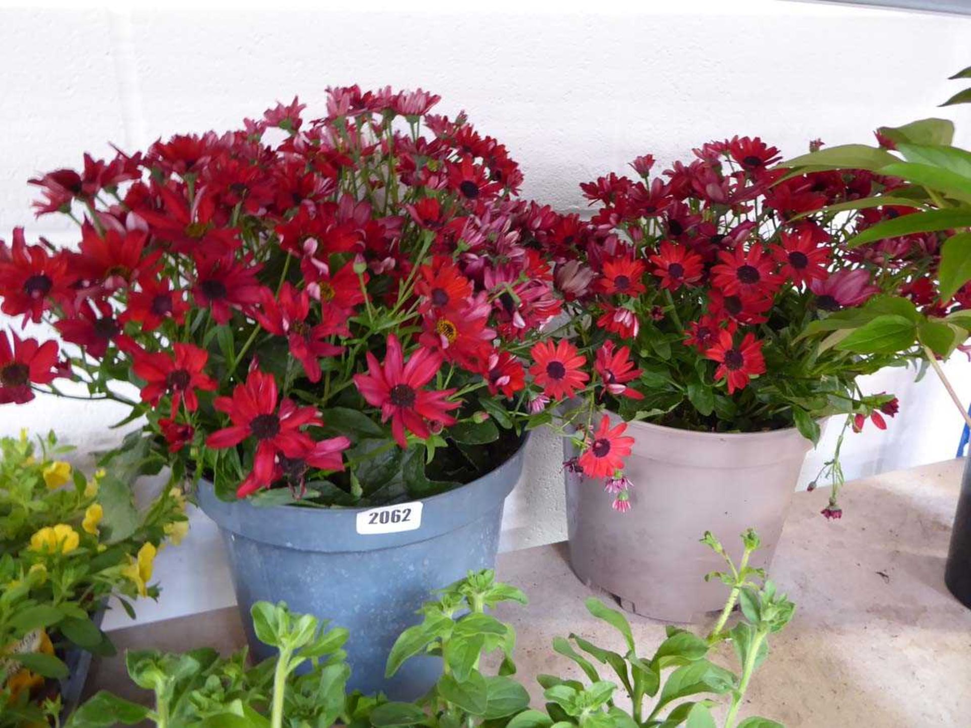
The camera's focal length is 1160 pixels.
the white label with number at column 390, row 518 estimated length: 4.2 cm
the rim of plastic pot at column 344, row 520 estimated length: 19.6 cm
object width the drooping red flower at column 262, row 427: 6.5 cm
